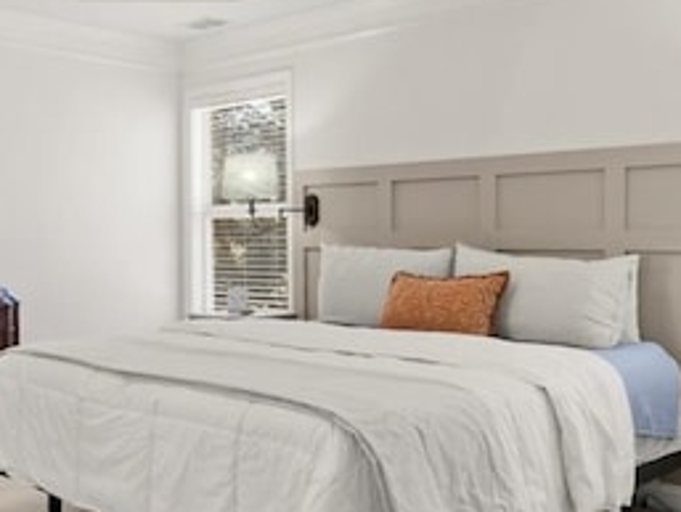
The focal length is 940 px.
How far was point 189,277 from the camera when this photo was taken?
6416 millimetres

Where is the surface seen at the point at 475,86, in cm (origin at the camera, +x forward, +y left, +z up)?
(482, -69, 88)

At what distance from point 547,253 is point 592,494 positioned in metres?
1.67

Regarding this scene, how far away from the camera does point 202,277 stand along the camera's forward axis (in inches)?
253

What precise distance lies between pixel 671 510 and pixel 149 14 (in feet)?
12.7

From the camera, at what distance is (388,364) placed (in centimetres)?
319

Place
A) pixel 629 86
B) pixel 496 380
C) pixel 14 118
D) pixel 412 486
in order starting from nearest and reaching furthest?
1. pixel 412 486
2. pixel 496 380
3. pixel 629 86
4. pixel 14 118

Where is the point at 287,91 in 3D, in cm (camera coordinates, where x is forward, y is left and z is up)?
(575, 33, 102)

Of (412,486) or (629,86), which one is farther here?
(629,86)

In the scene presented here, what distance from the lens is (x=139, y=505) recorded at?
116 inches

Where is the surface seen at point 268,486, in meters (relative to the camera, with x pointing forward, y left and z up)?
(2.58, 0.20, -0.63)

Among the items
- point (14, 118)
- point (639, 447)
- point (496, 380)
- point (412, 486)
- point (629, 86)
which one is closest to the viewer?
point (412, 486)

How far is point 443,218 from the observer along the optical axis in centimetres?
496

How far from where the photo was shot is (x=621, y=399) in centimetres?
341

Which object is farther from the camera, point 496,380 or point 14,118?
point 14,118

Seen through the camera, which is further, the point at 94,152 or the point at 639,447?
the point at 94,152

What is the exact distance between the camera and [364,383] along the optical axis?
2875mm

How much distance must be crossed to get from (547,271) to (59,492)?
2154 millimetres

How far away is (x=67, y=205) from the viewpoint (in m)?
5.74

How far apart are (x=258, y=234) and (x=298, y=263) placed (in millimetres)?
524

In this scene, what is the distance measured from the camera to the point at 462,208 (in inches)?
192

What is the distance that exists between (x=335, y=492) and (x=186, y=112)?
4449 mm

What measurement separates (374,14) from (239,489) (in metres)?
3.31
